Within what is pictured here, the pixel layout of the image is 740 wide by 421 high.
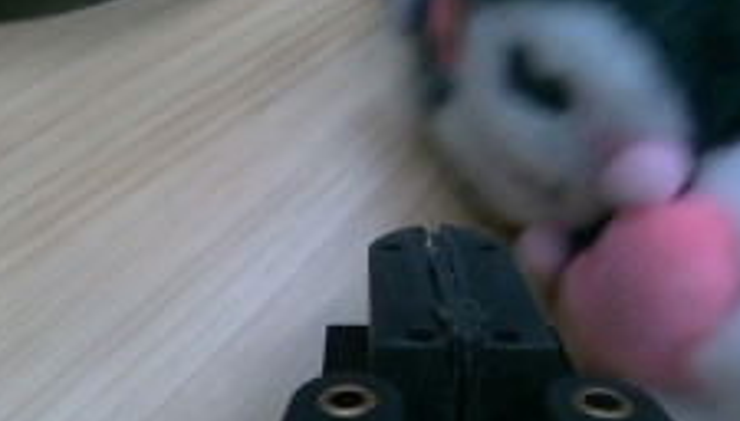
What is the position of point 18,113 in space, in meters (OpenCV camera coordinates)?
(-0.075, -0.021, 0.152)

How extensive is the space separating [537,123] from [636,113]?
13 millimetres

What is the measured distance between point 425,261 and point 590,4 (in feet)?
0.123

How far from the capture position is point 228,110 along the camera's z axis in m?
0.153

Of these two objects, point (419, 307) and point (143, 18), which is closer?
point (419, 307)

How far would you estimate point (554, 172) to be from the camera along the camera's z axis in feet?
0.333

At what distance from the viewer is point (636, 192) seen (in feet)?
0.304

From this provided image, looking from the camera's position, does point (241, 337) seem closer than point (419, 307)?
No

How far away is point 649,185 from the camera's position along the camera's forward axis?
0.091 m

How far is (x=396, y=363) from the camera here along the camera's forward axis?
0.244 feet

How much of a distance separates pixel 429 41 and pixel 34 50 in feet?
0.313

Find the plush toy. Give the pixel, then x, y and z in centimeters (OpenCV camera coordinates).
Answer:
(652,133), at (3.6, -1.0, 9.1)

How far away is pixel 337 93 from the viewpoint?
156 mm

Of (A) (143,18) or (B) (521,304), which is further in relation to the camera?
(A) (143,18)

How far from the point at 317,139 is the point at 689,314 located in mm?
84

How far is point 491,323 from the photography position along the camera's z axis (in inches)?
3.07

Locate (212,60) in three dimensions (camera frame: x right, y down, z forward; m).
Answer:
(-0.035, -0.033, 0.161)

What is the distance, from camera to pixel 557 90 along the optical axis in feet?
0.312
